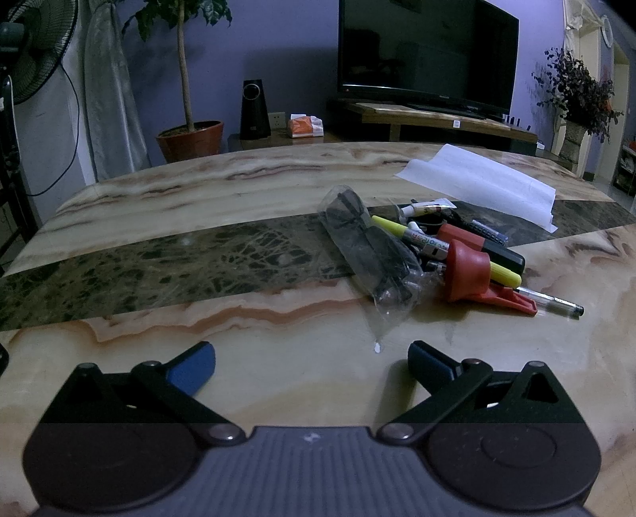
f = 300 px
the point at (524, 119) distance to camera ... 1549 mm
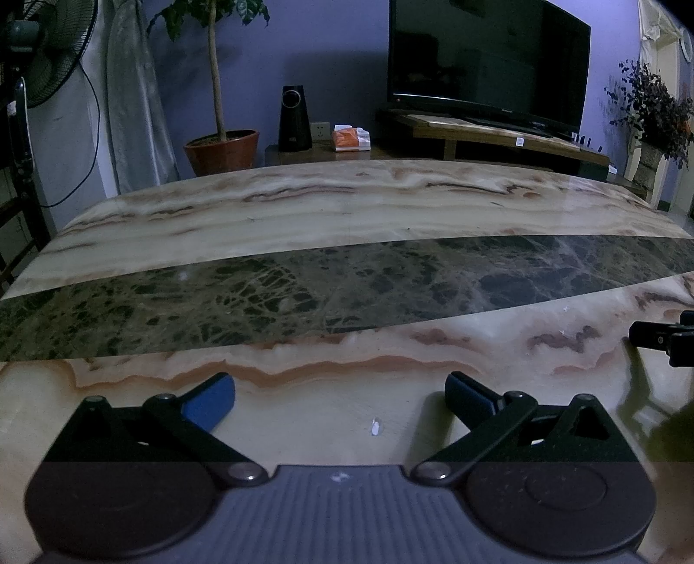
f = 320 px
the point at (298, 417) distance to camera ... 145 mm
